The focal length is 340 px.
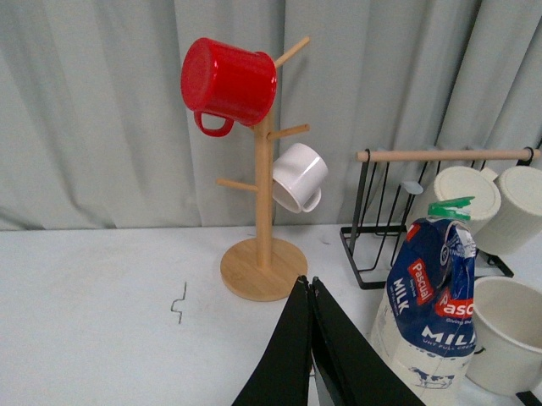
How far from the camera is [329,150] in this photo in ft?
1.58

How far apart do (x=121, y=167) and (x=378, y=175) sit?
0.37 meters

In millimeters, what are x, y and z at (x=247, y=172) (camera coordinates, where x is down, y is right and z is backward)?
(-53, -34, -494)

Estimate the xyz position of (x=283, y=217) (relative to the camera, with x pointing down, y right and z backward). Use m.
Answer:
(0.016, 0.020, -0.568)

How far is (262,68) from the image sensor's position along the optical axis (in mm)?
310

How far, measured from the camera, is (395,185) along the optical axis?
0.52m

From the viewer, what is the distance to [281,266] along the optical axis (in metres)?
0.48

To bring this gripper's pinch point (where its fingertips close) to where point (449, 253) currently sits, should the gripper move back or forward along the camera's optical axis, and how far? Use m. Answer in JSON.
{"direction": "forward", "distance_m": 0.134}

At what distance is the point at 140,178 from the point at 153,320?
0.672ft

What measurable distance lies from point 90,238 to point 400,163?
1.640 feet

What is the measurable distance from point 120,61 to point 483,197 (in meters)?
0.44

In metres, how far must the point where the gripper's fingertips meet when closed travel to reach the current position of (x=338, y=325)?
0.03

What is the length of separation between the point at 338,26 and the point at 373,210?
0.28m

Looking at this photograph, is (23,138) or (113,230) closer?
(23,138)

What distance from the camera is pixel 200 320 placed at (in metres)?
0.41

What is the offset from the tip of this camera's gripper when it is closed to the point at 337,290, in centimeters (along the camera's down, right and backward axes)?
(9.0, 8.1, -35.6)

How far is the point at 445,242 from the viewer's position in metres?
0.24

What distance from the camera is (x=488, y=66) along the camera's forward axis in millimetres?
425

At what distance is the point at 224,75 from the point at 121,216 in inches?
13.78

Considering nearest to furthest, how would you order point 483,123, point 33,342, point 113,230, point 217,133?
point 217,133, point 33,342, point 483,123, point 113,230

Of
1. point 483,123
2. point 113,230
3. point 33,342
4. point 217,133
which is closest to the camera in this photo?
point 217,133

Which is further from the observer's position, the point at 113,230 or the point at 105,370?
the point at 113,230

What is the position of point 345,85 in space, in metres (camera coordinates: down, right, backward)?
(-0.156, 0.094, -0.426)

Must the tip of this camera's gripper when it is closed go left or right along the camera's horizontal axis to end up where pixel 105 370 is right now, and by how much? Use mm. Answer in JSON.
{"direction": "left", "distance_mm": 185}

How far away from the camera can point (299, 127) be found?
0.33 meters

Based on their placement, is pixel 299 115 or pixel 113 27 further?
pixel 299 115

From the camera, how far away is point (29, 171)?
0.48 metres
